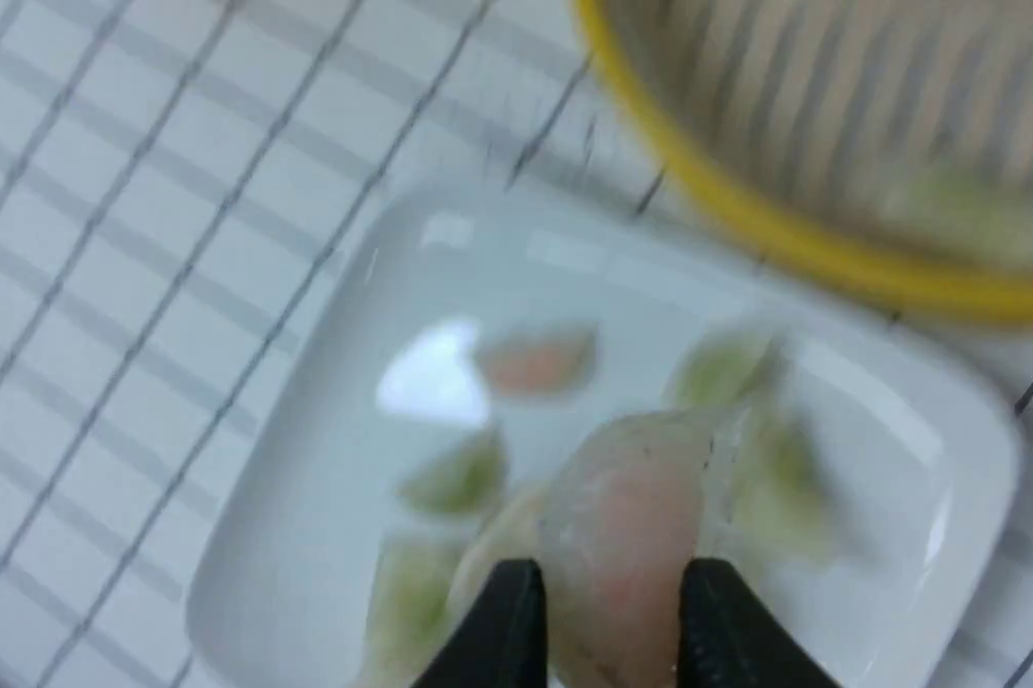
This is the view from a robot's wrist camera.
Prompt: I need the width of the pale green dumpling located at 451,487. Measure in inches.
Response: 0.9in

